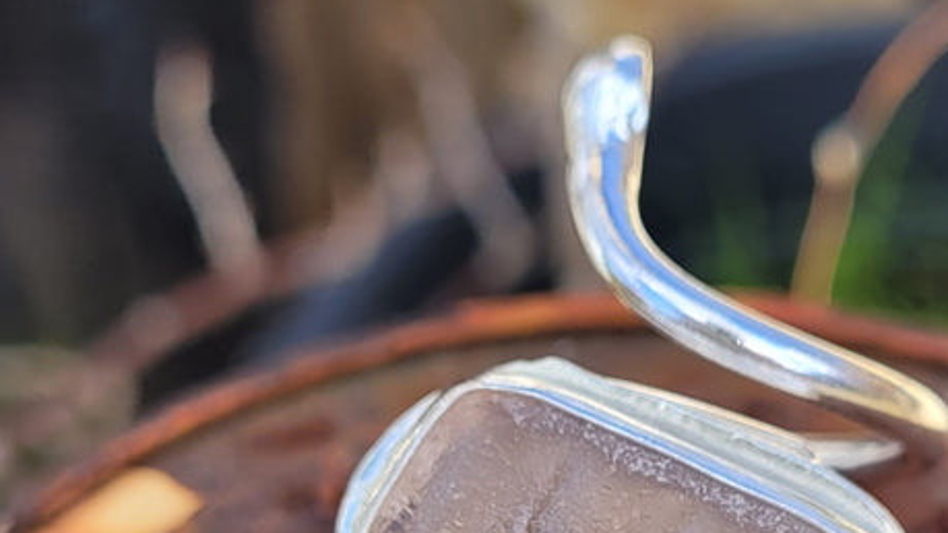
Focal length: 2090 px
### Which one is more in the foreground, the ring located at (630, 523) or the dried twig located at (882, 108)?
The ring is in front.

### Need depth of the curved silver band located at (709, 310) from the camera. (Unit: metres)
Depth: 0.085 metres.

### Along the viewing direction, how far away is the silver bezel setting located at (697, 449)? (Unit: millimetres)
82 millimetres or so.

